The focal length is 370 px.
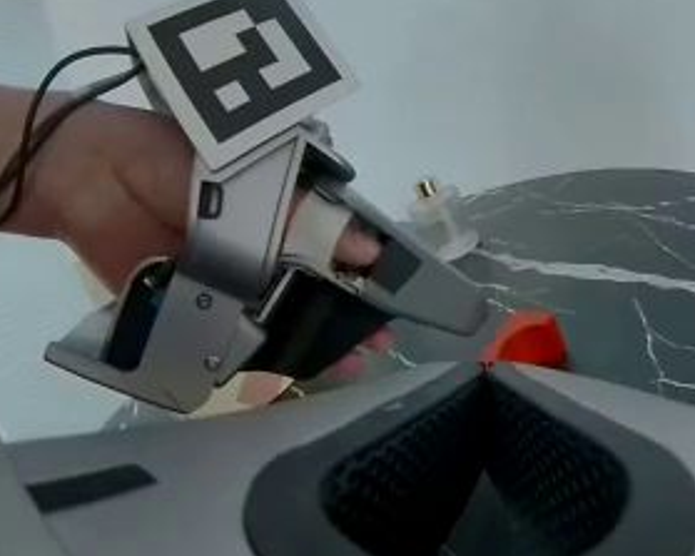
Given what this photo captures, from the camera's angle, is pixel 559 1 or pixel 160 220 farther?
pixel 559 1

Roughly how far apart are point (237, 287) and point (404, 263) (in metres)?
0.065

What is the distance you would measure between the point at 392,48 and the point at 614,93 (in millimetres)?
442

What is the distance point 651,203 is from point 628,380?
22.7 centimetres

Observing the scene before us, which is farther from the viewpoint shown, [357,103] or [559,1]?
[357,103]

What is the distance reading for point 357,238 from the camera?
6.14 inches

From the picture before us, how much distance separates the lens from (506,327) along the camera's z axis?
0.729ft

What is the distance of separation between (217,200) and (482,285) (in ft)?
0.917

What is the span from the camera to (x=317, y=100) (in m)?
0.130

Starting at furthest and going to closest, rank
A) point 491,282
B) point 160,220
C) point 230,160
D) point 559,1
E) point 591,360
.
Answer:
point 559,1 → point 491,282 → point 591,360 → point 160,220 → point 230,160

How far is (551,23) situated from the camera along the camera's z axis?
1.510 feet

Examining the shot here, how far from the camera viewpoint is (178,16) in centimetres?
11.8

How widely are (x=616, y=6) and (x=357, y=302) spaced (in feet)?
2.012

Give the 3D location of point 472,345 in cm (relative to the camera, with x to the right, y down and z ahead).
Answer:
(9.2, 5.4, 28.4)

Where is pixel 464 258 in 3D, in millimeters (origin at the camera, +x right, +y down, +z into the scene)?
(131, -20, 423)

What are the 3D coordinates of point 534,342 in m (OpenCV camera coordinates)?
(0.108, 0.044, 0.212)

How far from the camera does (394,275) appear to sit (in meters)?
0.160

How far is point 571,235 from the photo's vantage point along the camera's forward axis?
1.077 feet

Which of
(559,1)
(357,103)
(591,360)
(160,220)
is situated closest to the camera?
(160,220)

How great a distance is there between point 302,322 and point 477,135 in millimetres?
596

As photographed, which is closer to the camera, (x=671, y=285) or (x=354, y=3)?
(x=671, y=285)

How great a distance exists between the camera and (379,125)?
77.0cm

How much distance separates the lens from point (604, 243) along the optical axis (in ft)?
0.931
